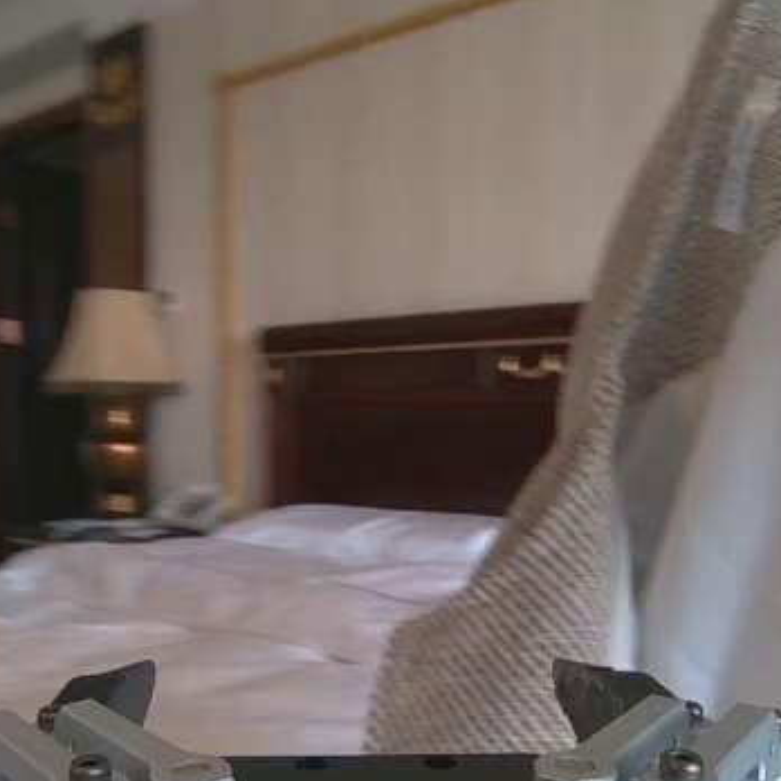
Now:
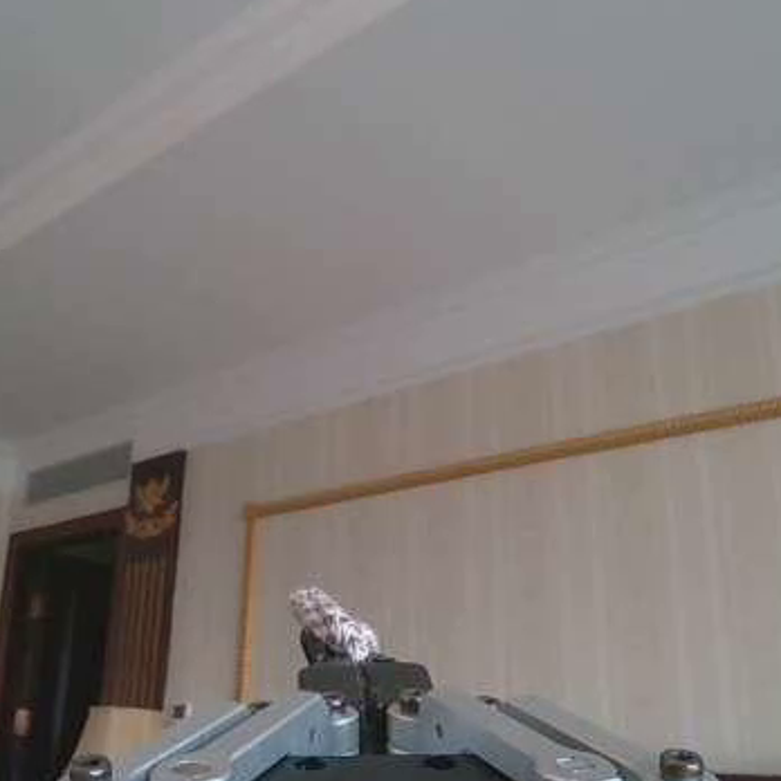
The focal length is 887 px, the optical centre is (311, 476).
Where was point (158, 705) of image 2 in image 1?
[143, 289]
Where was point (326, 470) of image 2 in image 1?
[301, 25]
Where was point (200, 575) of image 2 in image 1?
[174, 158]
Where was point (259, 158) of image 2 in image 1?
out of view
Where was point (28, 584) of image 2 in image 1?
out of view
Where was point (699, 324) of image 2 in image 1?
out of view
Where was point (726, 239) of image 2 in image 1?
out of view
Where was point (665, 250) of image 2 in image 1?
out of view
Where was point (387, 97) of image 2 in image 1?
out of view
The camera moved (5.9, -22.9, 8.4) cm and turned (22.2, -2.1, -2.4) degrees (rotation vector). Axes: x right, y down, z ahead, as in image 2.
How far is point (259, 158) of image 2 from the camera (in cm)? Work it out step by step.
Same point in image 1: out of view, so can't triangulate
Depth ≈ 203.7 cm
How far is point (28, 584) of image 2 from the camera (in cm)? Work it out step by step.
Same point in image 1: out of view, so can't triangulate
Depth ≈ 388.4 cm
